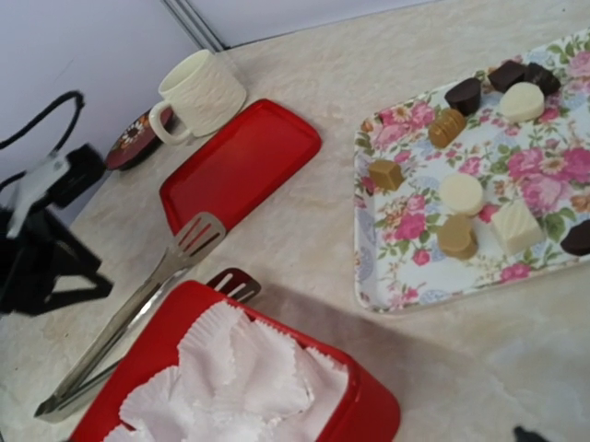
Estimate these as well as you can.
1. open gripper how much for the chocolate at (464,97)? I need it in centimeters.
2.8 centimetres
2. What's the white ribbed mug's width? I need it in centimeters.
13.1 centimetres
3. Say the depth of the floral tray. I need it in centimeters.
30.2 centimetres
